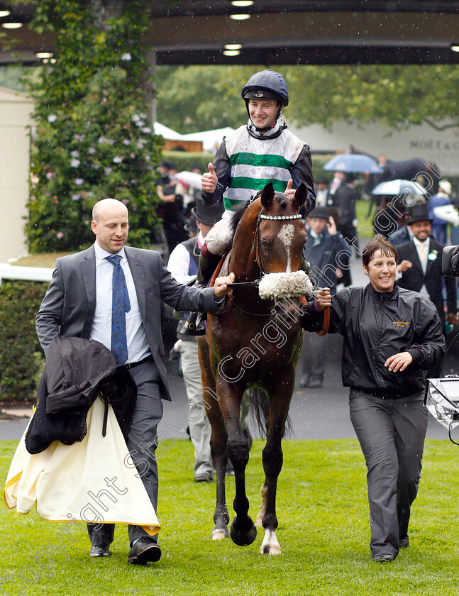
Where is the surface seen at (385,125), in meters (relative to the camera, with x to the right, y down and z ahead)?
(5.27, -5.81, 56.00)

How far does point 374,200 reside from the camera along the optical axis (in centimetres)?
4519

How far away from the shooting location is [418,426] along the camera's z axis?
31.1ft

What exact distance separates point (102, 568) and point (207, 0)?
46.8 feet

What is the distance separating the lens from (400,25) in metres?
24.6

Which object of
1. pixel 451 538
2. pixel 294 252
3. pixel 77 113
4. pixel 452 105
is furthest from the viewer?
pixel 452 105

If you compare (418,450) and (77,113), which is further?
(77,113)

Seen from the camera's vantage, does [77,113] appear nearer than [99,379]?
No

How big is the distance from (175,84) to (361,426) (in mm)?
65098

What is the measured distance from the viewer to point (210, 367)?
36.8 feet

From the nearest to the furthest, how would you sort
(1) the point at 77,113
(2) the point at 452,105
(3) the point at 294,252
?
(3) the point at 294,252 → (1) the point at 77,113 → (2) the point at 452,105

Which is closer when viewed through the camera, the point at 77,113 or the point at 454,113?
the point at 77,113

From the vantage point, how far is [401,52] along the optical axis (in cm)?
2808

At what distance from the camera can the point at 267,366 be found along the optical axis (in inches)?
378

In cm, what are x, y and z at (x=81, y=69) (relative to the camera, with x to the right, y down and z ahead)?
(-182, -280, 2039)

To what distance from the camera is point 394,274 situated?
962 cm

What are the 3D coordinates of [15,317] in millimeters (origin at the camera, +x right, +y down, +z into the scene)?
(-2287, 209, 17766)

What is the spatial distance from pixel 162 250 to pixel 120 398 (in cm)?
1489

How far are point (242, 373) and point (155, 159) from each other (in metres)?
11.8

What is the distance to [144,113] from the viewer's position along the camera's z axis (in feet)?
69.1

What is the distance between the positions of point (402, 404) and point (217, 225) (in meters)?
1.64

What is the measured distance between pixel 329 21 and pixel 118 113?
5110 mm

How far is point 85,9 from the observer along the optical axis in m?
20.8
